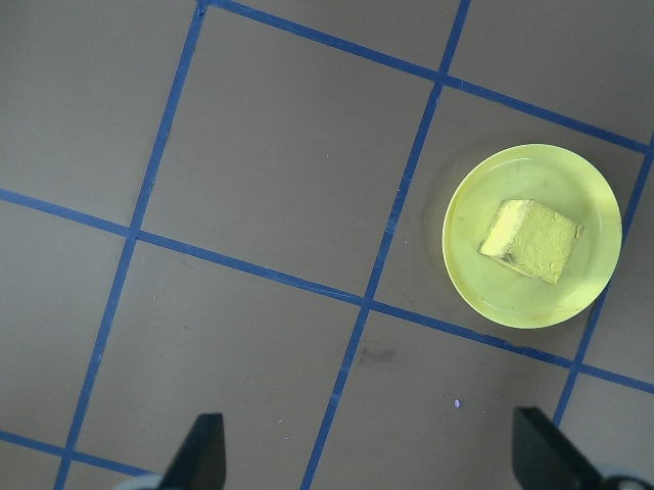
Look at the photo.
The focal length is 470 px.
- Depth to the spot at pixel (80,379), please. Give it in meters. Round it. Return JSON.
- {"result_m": 0.48}
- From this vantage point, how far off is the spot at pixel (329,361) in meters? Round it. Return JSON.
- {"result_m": 0.49}
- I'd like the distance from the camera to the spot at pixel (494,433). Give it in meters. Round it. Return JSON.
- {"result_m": 0.51}
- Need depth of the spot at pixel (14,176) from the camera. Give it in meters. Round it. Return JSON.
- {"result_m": 0.46}
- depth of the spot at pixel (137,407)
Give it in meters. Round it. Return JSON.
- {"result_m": 0.48}
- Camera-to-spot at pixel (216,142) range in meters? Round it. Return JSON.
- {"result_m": 0.47}
